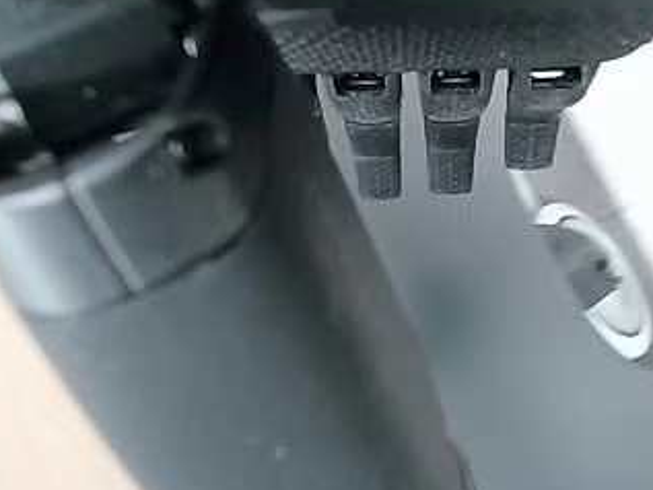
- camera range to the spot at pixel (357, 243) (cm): 7.4
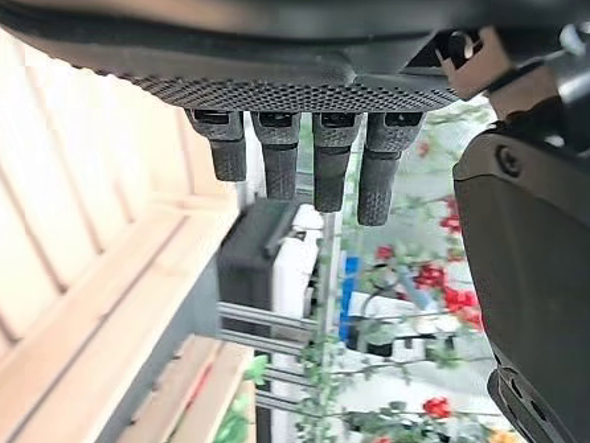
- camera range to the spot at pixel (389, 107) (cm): 9.2
